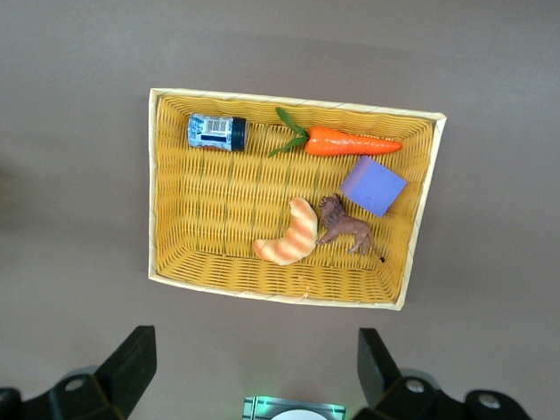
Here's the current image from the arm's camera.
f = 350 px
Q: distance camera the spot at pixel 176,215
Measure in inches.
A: 21.2in
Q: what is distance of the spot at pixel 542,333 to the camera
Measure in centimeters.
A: 59.0cm
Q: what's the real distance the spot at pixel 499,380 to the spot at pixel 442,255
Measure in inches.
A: 10.9in
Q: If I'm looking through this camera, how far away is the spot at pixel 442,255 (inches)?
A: 22.0in
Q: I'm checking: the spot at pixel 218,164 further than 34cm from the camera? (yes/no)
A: yes
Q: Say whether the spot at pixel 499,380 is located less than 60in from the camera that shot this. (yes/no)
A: yes
